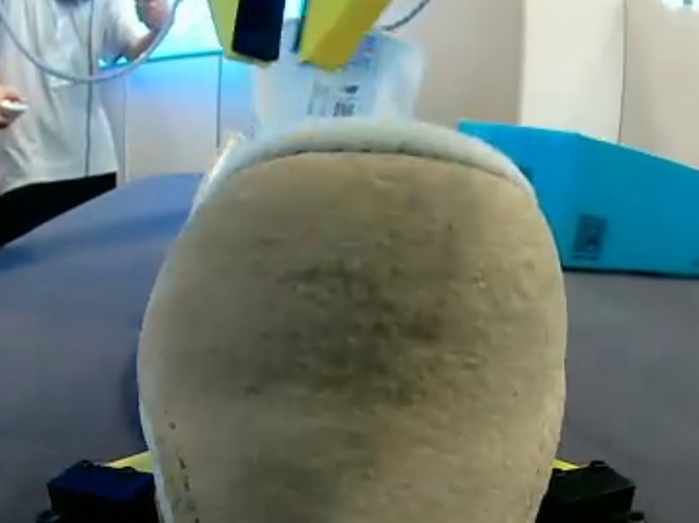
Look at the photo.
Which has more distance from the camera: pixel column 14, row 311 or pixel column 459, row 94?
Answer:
Pixel column 459, row 94 is the farther one.
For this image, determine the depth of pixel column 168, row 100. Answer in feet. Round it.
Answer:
Maybe 6 ft.
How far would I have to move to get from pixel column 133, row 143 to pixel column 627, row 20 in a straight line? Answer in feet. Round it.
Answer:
It comes to 9 ft.
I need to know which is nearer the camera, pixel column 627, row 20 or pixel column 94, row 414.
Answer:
I'd say pixel column 94, row 414.
